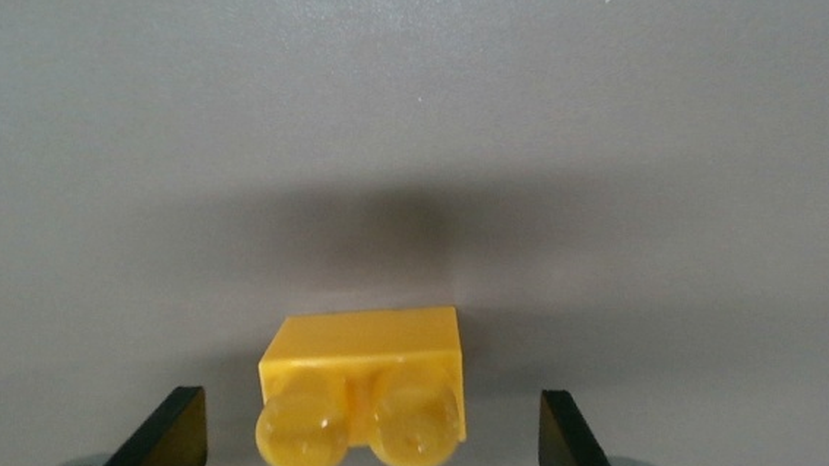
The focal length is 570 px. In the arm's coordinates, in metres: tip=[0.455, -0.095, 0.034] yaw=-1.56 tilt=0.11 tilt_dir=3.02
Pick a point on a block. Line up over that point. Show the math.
Block: pixel (363, 392)
Spot straight below the gripper: (375, 401)
Error right in the picture: about -0.004 m
Error up in the picture: about 0.000 m
Picture right, in the arm's axes = (cos(yaw), sin(yaw)) = (cos(-1.56), sin(-1.56)) = (0.011, -1.000)
Picture up, in the arm's axes = (-sin(yaw), cos(yaw)) = (1.000, 0.011)
Move = error right * picture right + error up * picture up = -0.004 * (0.011, -1.000) + 0.000 * (1.000, 0.011) = (0.000, 0.004) m
New position = tip + move = (0.455, -0.095) + (0.000, 0.004) = (0.455, -0.091) m
Distance to move = sqrt(0.000^2 + 0.004^2) = 0.004 m
Lined up before the move (within 0.02 m)? 0.004 < 0.02, so yes
